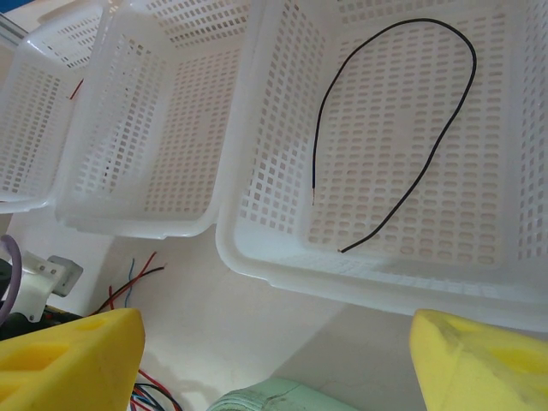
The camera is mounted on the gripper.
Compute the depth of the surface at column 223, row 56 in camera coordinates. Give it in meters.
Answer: 0.508m
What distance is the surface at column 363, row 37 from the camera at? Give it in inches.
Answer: 15.7in
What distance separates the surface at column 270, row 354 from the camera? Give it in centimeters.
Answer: 35.3cm
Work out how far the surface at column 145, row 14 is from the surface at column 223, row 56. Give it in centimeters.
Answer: 12.8cm
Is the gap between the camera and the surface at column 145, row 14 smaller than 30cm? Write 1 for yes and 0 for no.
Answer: 0
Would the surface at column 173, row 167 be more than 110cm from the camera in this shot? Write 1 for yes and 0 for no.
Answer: 0
